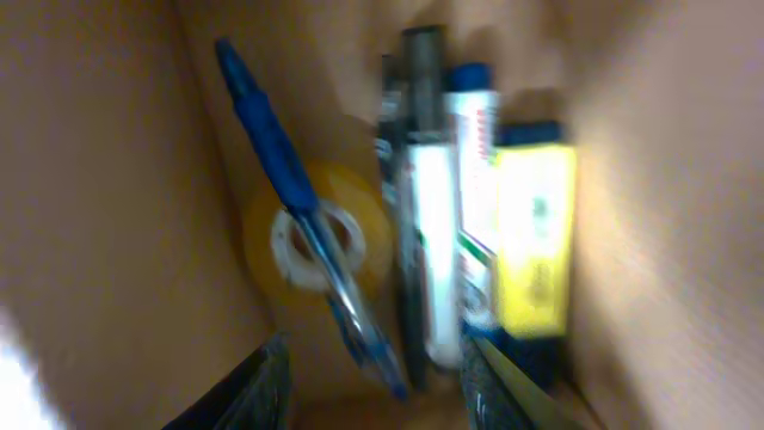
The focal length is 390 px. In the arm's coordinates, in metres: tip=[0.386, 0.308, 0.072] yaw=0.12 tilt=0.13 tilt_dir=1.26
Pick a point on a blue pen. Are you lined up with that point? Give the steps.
Blue pen: at (367, 344)
Going straight down, the gripper lands at: (371, 262)
Offset right in the image: about -0.002 m
Offset up in the image: about -0.031 m
Image right, in the arm's axes = (cos(yaw), sin(yaw)) = (cos(0.12), sin(0.12)) = (0.993, 0.120)
Image up, in the arm's axes = (-sin(yaw), cos(yaw)) = (-0.120, 0.993)
Move = offset right * image right + offset up * image up = -0.002 * (0.993, 0.120) + (-0.031) * (-0.120, 0.993) = (0.002, -0.031) m
New position = tip + move = (0.386, 0.308) + (0.002, -0.031) = (0.388, 0.277) m
Length of the move = sqrt(0.002^2 + (-0.031)^2) = 0.031 m
Lined up (within 0.02 m)? 0.031 >= 0.02, so no
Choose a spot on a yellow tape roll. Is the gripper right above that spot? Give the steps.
Yellow tape roll: at (288, 274)
Going straight down, the gripper lands at: (371, 262)
Offset right in the image: about -0.032 m
Offset up in the image: about -0.004 m
Image right, in the arm's axes = (cos(yaw), sin(yaw)) = (cos(0.12), sin(0.12)) = (0.993, 0.120)
Image up, in the arm's axes = (-sin(yaw), cos(yaw)) = (-0.120, 0.993)
Move = offset right * image right + offset up * image up = -0.032 * (0.993, 0.120) + (-0.004) * (-0.120, 0.993) = (-0.031, -0.008) m
New position = tip + move = (0.386, 0.308) + (-0.031, -0.008) = (0.355, 0.300) m
Length of the move = sqrt((-0.031)^2 + (-0.008)^2) = 0.032 m
Lined up (within 0.02 m)? 0.032 >= 0.02, so no
